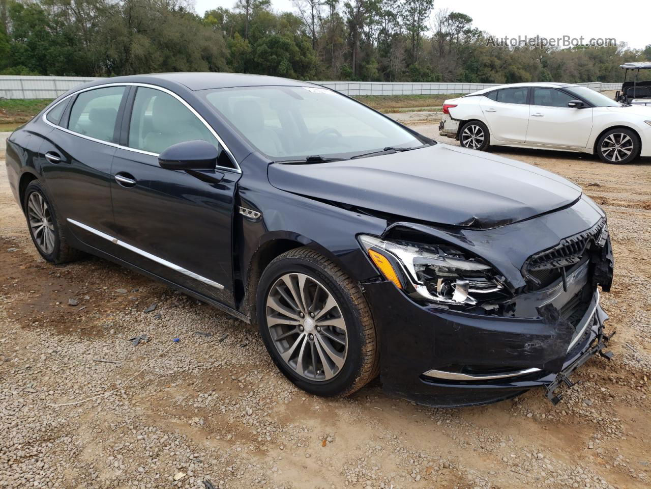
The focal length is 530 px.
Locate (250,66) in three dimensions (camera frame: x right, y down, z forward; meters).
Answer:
(-8.77, -20.78, 61.59)

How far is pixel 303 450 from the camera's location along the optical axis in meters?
2.45

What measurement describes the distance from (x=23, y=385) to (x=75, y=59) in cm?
4989

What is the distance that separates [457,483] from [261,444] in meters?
0.90

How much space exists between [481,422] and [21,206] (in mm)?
4527

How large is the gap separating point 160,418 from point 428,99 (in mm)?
38629

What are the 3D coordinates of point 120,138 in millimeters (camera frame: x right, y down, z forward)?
(-1444, -744, 3717)

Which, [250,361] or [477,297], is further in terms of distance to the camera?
[250,361]

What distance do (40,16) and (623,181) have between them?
5267 centimetres

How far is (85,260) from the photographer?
4.93m

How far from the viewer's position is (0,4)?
4947 centimetres

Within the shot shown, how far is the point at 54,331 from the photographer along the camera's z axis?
3.64m

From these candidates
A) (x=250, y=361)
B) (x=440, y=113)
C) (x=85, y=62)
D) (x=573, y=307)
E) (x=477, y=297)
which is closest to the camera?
(x=477, y=297)

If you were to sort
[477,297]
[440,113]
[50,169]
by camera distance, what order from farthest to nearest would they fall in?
1. [440,113]
2. [50,169]
3. [477,297]

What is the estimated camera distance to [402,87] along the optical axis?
37406 millimetres

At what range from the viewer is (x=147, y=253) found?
3.59 metres

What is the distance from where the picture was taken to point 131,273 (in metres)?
4.67

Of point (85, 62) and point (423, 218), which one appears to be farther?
point (85, 62)

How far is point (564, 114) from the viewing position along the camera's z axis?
10188mm

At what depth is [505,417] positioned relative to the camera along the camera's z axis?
8.70 ft

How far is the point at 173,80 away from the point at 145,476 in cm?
246

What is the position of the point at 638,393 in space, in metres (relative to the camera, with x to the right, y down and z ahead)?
(1.67, 0.80, 2.82)
